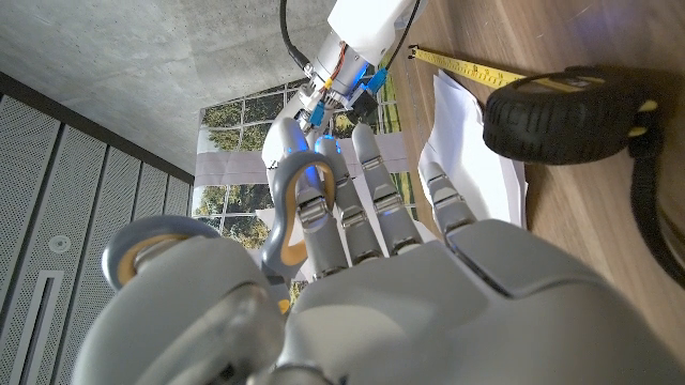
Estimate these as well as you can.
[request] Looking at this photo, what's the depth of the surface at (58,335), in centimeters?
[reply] The range from the camera to the surface at (58,335) is 102.1 centimeters.
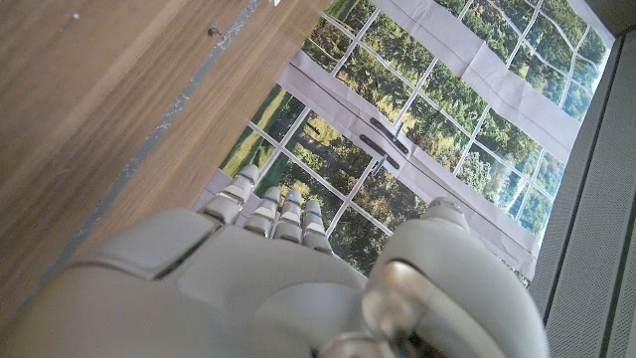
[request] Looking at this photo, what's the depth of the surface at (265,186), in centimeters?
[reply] The range from the camera to the surface at (265,186) is 50.3 centimeters.
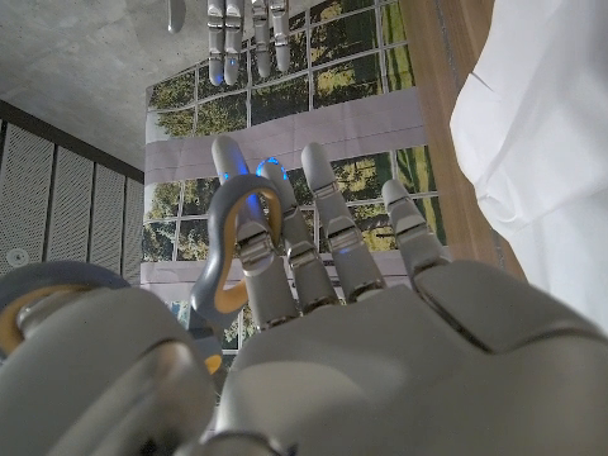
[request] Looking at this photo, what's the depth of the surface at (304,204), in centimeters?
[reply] The range from the camera to the surface at (304,204) is 75.7 centimeters.
